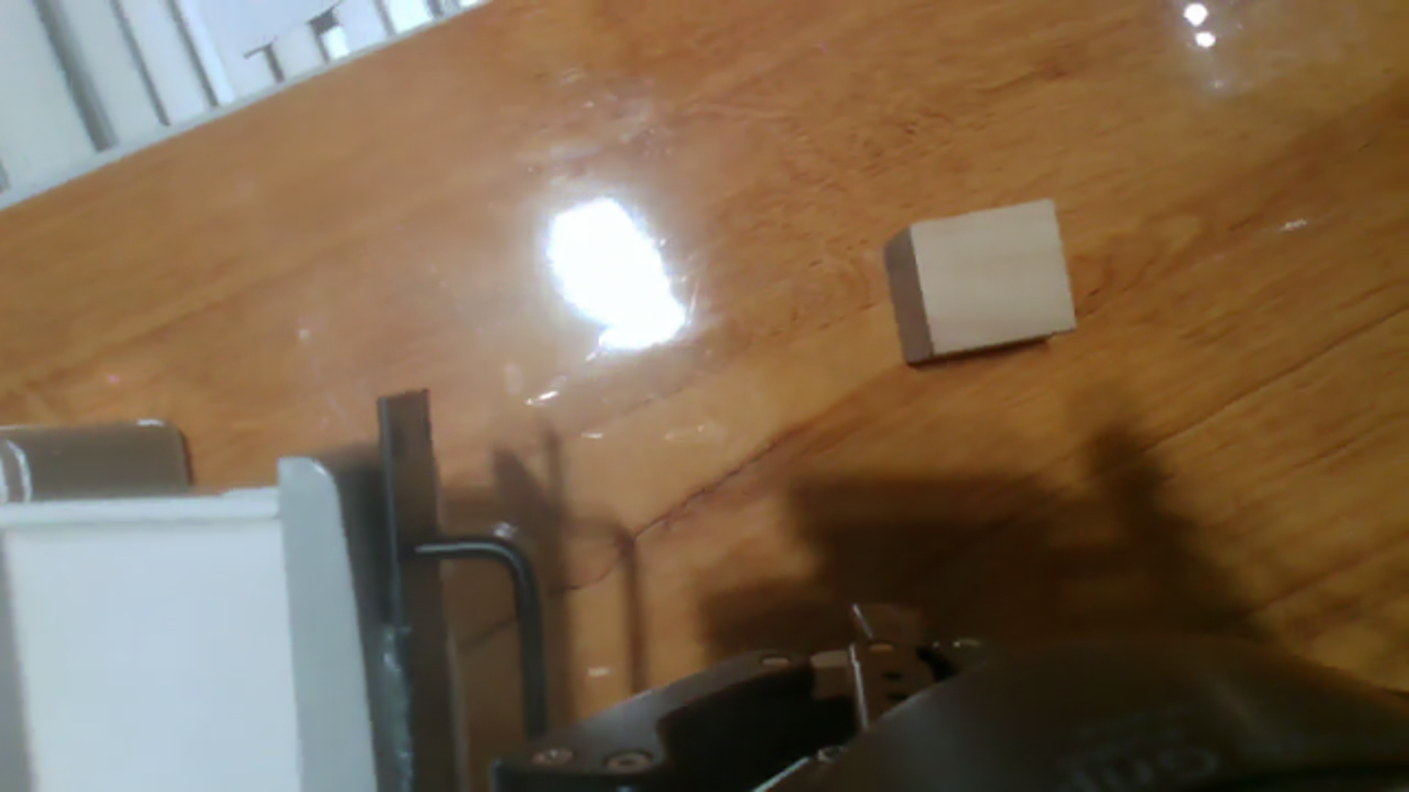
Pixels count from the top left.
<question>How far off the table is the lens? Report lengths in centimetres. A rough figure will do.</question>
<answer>39 cm</answer>
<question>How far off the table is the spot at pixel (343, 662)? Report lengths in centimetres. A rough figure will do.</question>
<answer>19 cm</answer>
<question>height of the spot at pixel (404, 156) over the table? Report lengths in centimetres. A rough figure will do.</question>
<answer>0 cm</answer>
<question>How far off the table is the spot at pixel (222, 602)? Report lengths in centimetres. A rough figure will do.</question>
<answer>11 cm</answer>
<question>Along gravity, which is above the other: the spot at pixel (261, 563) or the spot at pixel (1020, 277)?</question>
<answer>the spot at pixel (261, 563)</answer>
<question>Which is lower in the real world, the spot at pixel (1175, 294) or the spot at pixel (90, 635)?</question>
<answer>the spot at pixel (1175, 294)</answer>
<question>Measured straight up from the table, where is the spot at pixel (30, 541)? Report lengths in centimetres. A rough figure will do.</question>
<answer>11 cm</answer>
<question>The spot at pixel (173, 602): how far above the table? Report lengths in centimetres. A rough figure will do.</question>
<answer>11 cm</answer>
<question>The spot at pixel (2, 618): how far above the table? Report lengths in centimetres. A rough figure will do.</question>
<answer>11 cm</answer>
